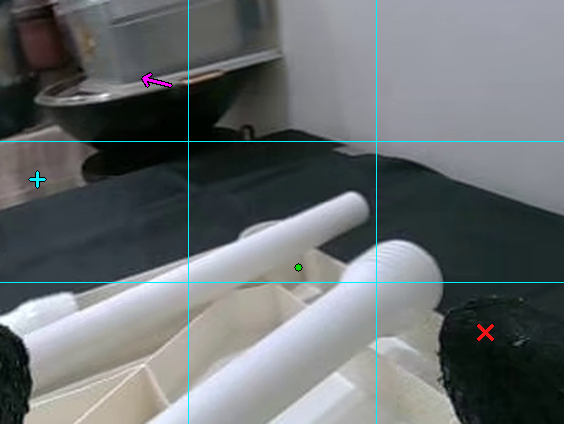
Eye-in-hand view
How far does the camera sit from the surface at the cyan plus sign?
116.6cm
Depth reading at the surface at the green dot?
47.6cm
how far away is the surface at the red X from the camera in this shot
9.2cm
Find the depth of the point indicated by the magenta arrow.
89.7cm
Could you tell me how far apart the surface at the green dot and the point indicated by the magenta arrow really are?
51.3cm
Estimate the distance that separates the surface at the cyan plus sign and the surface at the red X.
117.2cm
